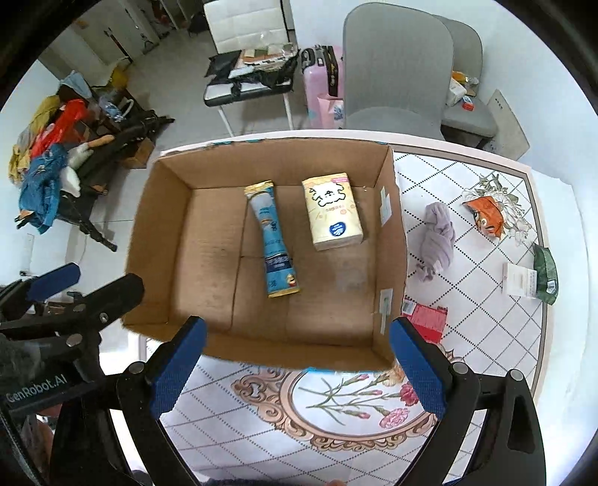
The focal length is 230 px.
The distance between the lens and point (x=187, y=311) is 33 cm.
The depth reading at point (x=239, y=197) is 36 cm.
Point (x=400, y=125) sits 68 cm from the camera.
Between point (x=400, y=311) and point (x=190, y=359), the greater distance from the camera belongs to point (x=400, y=311).
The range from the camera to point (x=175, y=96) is 152 cm.
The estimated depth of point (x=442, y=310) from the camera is 28 cm.
